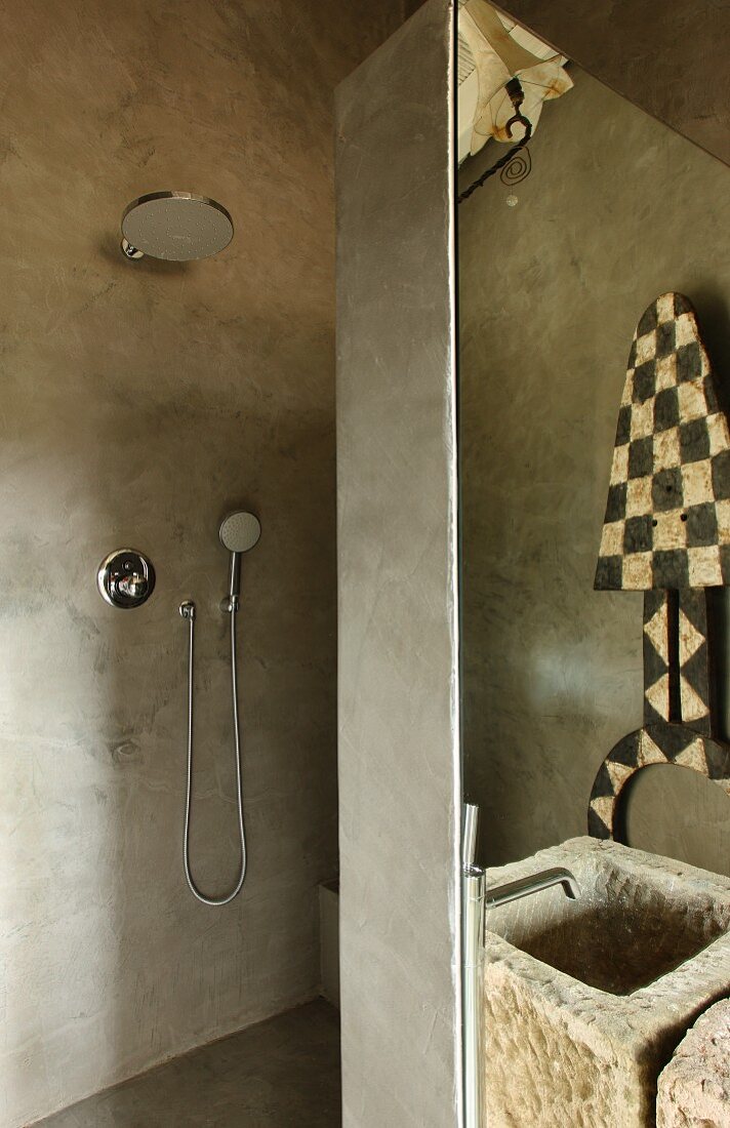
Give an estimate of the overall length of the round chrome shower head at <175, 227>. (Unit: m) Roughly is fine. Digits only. 0.2
